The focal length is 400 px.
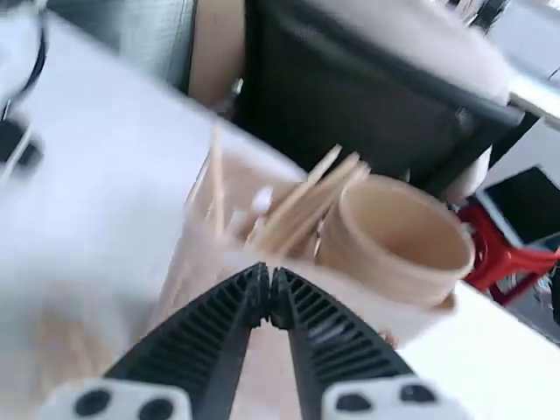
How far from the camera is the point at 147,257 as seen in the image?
0.38m

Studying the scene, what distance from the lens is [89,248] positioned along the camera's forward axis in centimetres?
36.3

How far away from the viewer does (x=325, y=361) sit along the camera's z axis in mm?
88

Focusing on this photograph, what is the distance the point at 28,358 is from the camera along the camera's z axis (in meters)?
0.28

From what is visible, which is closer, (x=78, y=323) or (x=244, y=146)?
(x=78, y=323)

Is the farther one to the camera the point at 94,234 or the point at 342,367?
the point at 94,234

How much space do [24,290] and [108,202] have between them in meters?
0.12

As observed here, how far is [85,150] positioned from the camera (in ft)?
1.47

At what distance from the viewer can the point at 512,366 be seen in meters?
0.43

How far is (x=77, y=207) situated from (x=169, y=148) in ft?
0.47

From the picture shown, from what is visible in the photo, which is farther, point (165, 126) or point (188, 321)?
point (165, 126)

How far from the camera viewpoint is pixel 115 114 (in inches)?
20.02

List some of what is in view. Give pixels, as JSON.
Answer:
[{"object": "chopsticks", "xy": [306, 206]}, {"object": "top cup", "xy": [398, 236]}, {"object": "basket", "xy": [197, 262]}]

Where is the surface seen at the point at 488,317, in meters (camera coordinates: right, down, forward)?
(0.256, 0.135, 0.479)

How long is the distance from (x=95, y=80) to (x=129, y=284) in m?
0.33

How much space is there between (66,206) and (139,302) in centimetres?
12.9

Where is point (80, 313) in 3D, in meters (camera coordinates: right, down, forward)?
(-0.155, 0.087, 0.316)

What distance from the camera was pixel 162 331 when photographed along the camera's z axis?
9.7cm
